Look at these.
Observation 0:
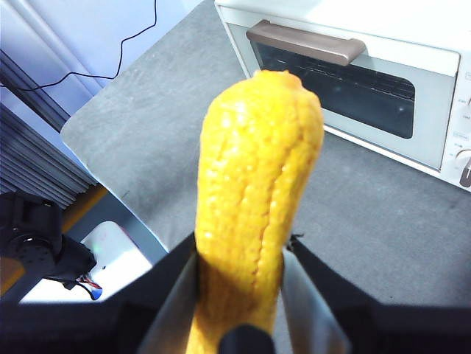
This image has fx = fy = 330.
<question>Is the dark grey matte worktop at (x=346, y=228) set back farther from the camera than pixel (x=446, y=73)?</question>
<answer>Yes</answer>
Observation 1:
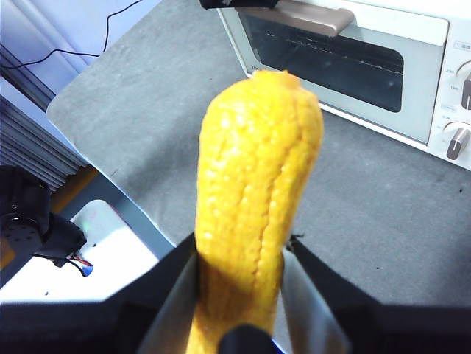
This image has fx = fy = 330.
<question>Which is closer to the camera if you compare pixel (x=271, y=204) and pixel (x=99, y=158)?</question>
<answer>pixel (x=271, y=204)</answer>
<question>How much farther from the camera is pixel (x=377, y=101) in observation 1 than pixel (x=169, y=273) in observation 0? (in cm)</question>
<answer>27.9</answer>
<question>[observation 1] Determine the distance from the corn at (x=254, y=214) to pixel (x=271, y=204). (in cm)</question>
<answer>0.6</answer>
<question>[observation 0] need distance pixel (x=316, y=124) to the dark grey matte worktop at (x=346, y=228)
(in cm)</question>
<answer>34.3</answer>
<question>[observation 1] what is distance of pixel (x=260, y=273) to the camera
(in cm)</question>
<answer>10.7</answer>
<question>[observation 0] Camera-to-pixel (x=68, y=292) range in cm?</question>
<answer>50.6</answer>
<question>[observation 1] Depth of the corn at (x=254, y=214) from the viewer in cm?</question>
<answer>10.0</answer>
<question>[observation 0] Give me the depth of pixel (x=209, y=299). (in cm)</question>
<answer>11.2</answer>
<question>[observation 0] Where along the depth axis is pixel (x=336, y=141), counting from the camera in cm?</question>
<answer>49.1</answer>
